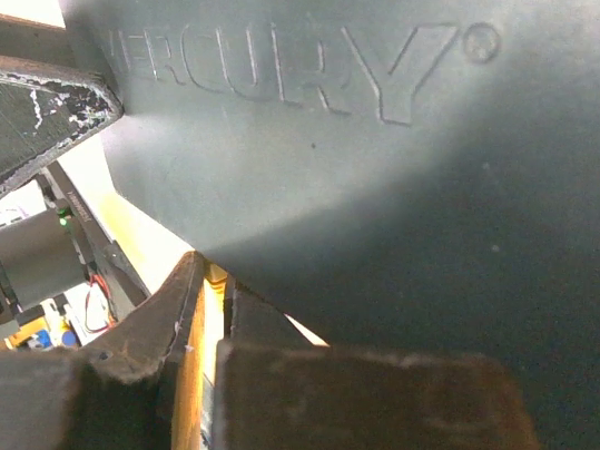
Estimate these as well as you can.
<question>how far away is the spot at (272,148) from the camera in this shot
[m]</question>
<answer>Roughly 0.080 m.</answer>
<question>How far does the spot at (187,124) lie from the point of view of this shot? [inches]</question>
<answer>Roughly 3.9 in.</answer>
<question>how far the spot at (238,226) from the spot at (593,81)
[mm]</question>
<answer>Roughly 71 mm.</answer>
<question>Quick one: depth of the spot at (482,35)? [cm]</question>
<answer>Roughly 5.0 cm.</answer>
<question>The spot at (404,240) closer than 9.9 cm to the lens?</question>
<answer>Yes.</answer>
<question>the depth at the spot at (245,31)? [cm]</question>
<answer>Roughly 7.0 cm.</answer>
